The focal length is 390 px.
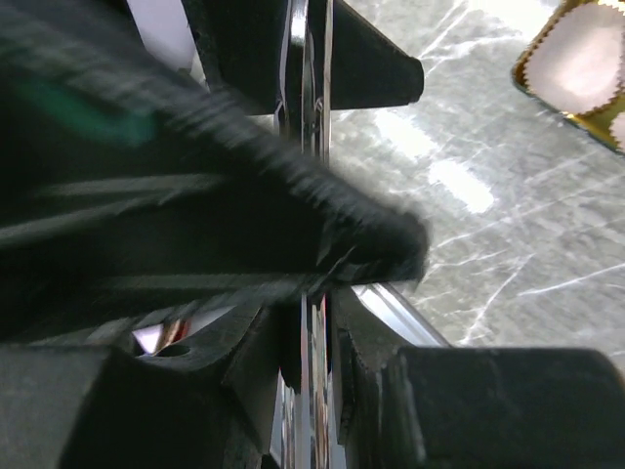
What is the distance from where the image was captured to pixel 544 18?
344 millimetres

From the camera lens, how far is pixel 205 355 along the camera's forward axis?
71mm

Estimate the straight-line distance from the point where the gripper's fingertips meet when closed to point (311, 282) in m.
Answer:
0.08

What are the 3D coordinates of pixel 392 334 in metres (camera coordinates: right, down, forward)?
(0.016, 0.023, 0.086)

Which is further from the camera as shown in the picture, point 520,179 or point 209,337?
point 520,179

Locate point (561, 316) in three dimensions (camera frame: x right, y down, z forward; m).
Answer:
(0.243, 0.084, 0.384)

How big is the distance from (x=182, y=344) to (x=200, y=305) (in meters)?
0.01

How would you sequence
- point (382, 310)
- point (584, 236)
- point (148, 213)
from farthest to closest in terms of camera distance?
1. point (382, 310)
2. point (584, 236)
3. point (148, 213)

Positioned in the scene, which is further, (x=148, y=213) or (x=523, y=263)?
(x=523, y=263)

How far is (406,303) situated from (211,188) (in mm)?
455

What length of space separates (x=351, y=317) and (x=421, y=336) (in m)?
0.42

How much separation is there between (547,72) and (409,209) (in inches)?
7.65

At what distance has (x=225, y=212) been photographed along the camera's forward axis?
0.07 metres

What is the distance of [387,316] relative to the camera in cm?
51.0

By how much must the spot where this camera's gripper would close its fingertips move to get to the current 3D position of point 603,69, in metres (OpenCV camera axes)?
(0.233, -0.150, 0.156)

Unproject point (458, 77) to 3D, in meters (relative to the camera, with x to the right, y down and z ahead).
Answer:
(0.145, -0.162, 0.398)

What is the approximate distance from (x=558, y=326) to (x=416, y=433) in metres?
0.43

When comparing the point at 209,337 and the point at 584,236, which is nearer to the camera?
the point at 209,337

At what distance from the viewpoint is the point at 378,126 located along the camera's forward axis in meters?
0.46

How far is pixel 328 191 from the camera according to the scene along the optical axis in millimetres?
62

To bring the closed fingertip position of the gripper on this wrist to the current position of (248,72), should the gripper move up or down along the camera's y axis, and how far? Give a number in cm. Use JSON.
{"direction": "up", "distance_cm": 7.7}

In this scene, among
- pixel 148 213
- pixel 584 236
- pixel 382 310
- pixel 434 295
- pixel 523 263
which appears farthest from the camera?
pixel 382 310

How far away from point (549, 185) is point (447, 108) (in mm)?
128

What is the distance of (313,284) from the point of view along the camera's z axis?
7.4cm

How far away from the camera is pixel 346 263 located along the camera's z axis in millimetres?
71

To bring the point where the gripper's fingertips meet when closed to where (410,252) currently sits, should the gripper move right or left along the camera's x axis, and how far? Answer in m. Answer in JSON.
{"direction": "right", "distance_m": 0.021}

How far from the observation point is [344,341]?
0.08 meters
